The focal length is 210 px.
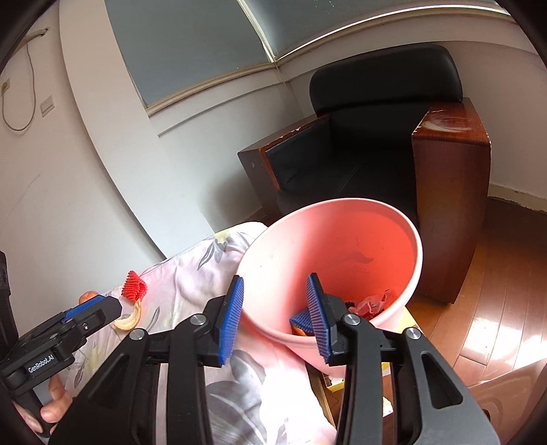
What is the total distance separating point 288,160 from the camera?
842mm

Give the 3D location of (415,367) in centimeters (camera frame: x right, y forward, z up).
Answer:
(4.9, 4.8, -4.9)

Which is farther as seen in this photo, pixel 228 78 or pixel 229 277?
pixel 228 78

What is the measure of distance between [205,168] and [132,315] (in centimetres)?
99.7

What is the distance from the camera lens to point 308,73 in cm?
113.1

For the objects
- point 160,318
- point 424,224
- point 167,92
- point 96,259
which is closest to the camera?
point 160,318

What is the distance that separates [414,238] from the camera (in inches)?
7.51

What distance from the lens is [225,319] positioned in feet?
0.269

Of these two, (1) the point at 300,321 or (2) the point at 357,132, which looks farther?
(2) the point at 357,132

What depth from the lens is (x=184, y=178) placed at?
1.110 m

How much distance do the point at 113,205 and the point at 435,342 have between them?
1.399 m

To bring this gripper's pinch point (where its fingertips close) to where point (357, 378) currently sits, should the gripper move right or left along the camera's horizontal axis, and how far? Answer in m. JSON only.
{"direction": "right", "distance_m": 0.024}

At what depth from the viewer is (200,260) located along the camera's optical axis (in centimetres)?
38.8

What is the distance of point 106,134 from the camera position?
0.621 m

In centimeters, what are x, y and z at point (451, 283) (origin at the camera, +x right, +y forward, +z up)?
(52.1, 43.7, -17.0)

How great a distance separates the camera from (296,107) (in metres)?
1.421

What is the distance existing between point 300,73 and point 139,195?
1.226m

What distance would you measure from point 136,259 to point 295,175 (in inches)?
35.63

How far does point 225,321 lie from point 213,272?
282 millimetres

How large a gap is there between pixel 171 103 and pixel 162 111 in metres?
0.067

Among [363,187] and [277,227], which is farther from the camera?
[363,187]

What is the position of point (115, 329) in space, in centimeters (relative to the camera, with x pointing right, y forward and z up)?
(-34.0, 31.2, -22.2)

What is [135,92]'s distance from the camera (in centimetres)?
63.7

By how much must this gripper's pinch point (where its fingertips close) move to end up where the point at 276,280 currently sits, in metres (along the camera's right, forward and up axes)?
(0.002, 0.199, -0.051)

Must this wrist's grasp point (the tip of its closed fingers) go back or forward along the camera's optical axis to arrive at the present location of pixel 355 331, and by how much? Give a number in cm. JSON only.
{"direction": "back", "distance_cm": 5.8}

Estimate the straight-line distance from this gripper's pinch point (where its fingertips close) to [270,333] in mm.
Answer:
72

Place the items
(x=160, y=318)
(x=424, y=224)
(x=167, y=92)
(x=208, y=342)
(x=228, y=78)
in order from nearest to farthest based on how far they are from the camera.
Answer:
1. (x=208, y=342)
2. (x=160, y=318)
3. (x=424, y=224)
4. (x=167, y=92)
5. (x=228, y=78)
